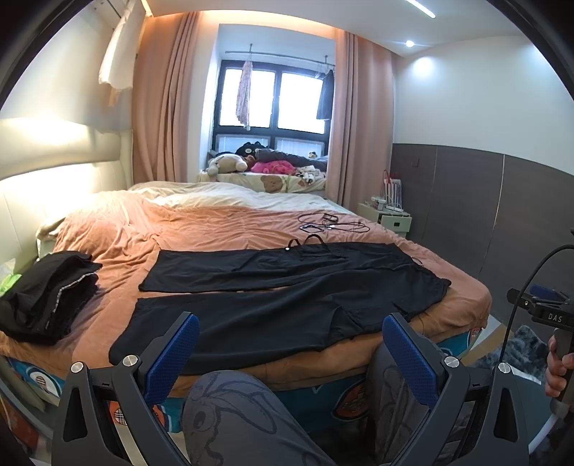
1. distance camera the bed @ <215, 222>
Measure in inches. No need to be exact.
40
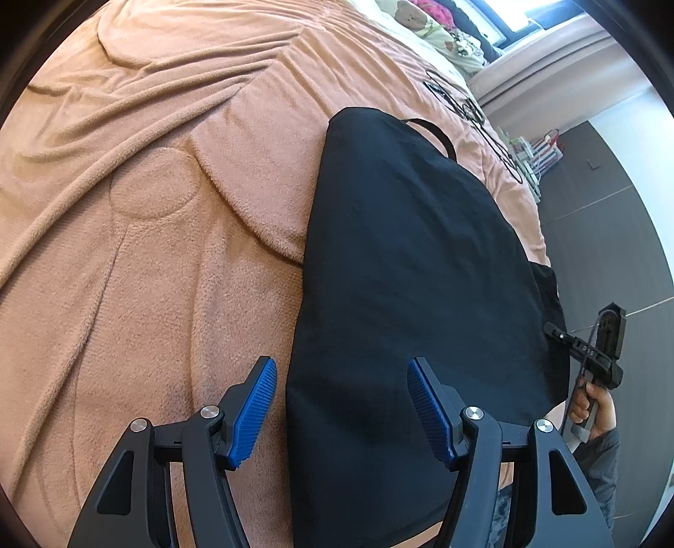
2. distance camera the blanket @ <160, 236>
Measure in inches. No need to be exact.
4
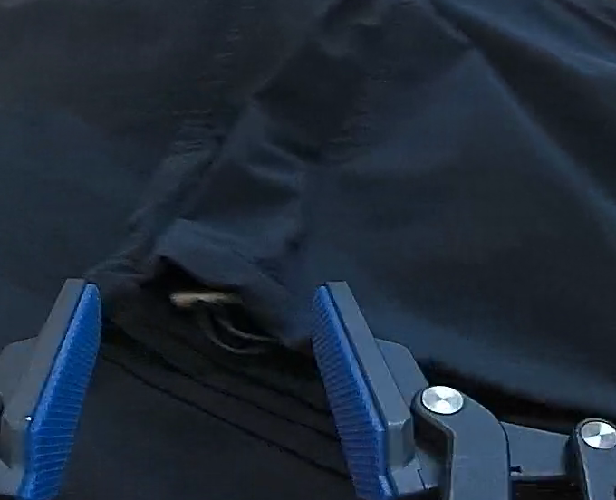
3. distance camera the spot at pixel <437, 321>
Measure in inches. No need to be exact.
7
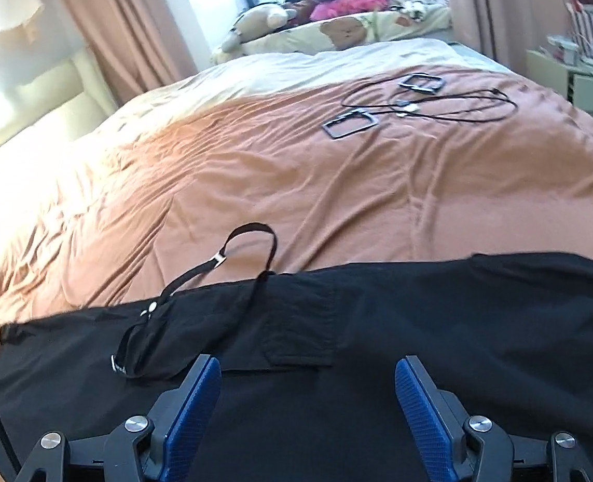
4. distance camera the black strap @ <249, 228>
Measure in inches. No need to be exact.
18
